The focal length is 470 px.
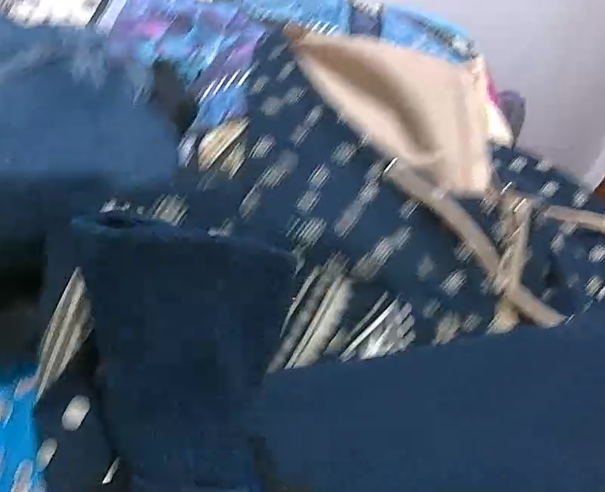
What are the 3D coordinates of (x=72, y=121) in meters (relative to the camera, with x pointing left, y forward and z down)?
(0.086, 0.162, -0.052)

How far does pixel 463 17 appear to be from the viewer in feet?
4.545

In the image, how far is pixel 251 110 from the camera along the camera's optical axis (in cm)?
27.2

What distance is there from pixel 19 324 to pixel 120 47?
0.293 metres

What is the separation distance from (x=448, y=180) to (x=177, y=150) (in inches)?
6.09

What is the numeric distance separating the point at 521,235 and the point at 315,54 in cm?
19.1

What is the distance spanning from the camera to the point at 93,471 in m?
0.130

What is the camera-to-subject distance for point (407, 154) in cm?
26.8

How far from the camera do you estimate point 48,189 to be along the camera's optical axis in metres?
0.133

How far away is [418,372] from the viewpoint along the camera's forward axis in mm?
181

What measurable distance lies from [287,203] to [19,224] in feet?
0.376

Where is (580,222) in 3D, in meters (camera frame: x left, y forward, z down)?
(-0.185, 0.268, -0.024)

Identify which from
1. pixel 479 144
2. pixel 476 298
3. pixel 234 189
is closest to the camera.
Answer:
pixel 234 189

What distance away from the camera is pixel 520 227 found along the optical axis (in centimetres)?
23.7

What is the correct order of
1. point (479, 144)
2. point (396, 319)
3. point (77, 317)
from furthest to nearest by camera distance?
point (479, 144) > point (396, 319) > point (77, 317)

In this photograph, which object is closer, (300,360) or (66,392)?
(66,392)

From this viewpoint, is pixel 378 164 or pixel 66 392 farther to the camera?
pixel 378 164

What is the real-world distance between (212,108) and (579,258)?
25.9cm

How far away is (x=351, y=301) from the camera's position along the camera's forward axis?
0.630 feet

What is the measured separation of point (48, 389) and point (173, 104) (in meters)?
0.200

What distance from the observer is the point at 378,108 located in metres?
0.295

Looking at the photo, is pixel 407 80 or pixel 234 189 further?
pixel 407 80

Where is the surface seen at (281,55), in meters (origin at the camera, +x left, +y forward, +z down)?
(0.009, 0.312, -0.135)
